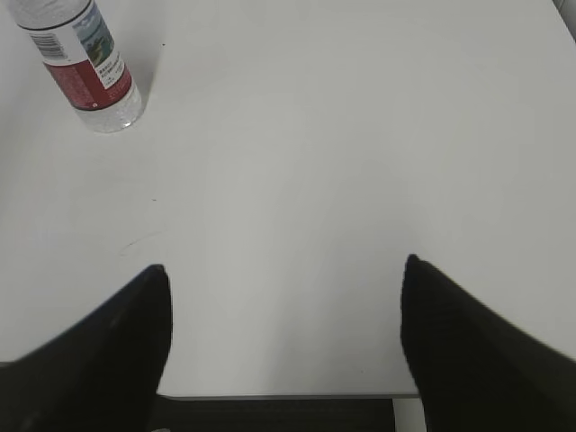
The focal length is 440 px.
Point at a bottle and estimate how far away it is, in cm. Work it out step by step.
Position in the image: (85, 63)
Opposite edges: (51, 74), (111, 34)
Span in pixels = √((111 − 51)² + (74 − 34)²) = 72 px
True span ≈ 6.2 cm
Distance = focal length × true span ÷ span in pixels = 440 × 6.2 ÷ 72 = 37.9 cm
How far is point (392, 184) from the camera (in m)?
0.40
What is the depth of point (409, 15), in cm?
52.8
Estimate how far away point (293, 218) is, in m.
0.39
